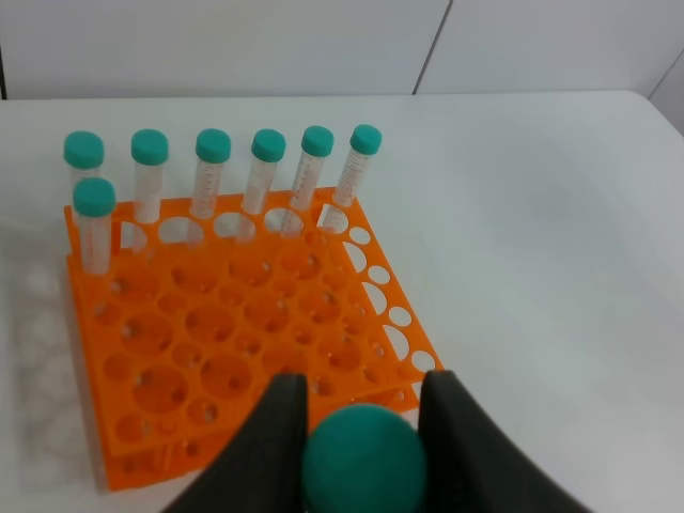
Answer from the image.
Which sits in front relative to the camera, the spot at pixel 134,241 or the spot at pixel 522,413?
the spot at pixel 134,241
Please tell me the depth of the spot at pixel 79,90 as seen from the camera.
approx. 55.6 centimetres
How far do you reckon the spot at pixel 664,328 is from the spot at pixel 79,90?
approx. 55.5 centimetres
The spot at pixel 664,328 is how far from the camera?
approx. 59.3 centimetres
Camera distance of the spot at pixel 167,398?
approx. 35.0 centimetres
Can you estimate how far the spot at pixel 522,413 is from the spot at pixel 219,45?
approx. 39.7 centimetres
